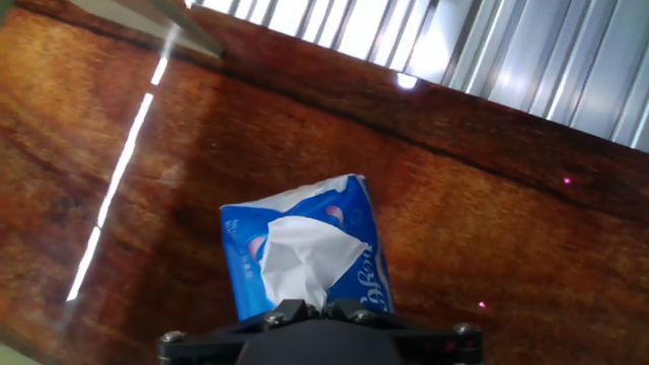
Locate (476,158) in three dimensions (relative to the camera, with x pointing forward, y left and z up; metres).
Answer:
(0.440, -0.142, 0.019)

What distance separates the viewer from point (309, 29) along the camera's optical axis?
0.474m

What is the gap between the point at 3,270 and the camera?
50.7 centimetres

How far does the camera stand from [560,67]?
17.17 inches

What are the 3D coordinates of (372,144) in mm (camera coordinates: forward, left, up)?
(455, -45, 34)

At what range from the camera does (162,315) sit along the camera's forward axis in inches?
18.81

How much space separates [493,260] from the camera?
1.418 feet

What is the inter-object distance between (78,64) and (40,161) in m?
0.116

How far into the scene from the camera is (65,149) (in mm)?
504

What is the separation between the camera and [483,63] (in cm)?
44.7

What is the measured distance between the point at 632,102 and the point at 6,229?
65.5 centimetres

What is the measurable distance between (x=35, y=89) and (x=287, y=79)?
0.287m

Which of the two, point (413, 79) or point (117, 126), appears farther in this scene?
point (117, 126)

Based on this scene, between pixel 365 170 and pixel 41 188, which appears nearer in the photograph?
pixel 365 170

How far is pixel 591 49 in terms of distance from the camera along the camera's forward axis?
0.433 meters

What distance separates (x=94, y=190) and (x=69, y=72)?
135 millimetres

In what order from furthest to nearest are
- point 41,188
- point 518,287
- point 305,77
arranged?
point 41,188 > point 305,77 > point 518,287
